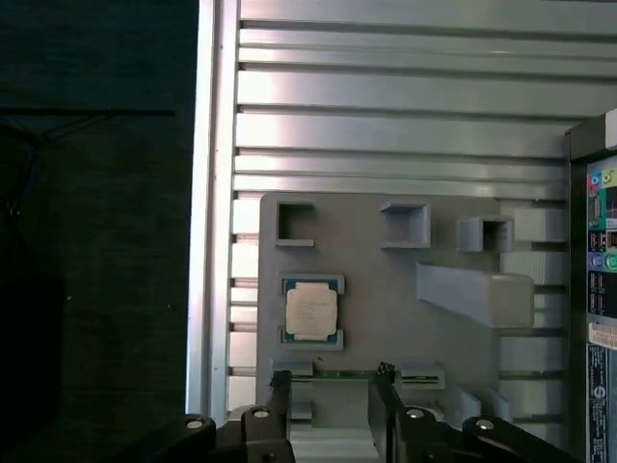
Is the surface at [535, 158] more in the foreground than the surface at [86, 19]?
yes
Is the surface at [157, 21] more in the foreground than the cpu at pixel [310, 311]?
no
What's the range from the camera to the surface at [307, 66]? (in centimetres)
35.3cm
